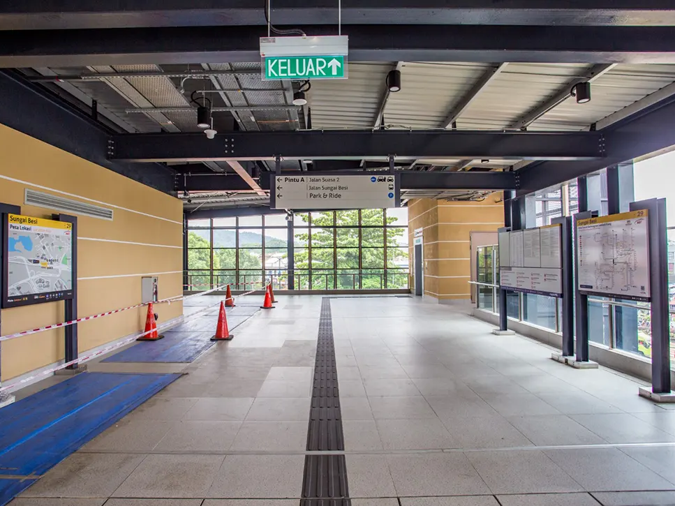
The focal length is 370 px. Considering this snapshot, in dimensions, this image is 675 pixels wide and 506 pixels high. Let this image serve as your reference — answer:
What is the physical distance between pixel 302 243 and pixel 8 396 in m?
13.7

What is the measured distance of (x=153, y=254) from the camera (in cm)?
751

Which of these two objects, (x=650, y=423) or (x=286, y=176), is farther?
(x=286, y=176)

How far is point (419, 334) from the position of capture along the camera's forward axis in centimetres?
731

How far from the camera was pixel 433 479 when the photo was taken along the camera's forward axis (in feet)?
8.13

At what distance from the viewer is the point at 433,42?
2.99 metres

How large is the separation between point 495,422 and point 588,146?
4276mm

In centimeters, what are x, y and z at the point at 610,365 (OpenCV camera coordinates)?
(365, 151, 502)

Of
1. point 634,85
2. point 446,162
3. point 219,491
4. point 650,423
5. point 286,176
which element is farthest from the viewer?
point 446,162

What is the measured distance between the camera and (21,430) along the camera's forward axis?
3123 mm

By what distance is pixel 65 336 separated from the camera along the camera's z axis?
484cm

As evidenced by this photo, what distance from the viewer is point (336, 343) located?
21.7 feet

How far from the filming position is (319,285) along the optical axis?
1694 cm

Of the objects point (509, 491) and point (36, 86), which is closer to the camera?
point (509, 491)

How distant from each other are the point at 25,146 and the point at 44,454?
3441 mm

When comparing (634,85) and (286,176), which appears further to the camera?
(286,176)

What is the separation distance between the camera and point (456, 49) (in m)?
2.99

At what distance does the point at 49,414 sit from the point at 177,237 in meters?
5.83

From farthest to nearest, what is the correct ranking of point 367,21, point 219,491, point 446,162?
point 446,162 → point 367,21 → point 219,491

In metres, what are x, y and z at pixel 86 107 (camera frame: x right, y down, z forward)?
(-3.59, -2.08, 5.19)

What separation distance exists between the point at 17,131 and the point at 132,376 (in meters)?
3.16

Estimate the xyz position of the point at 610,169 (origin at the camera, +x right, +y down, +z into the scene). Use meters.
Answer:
(3.88, -1.19, 5.34)

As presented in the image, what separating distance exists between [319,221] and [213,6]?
1489 centimetres
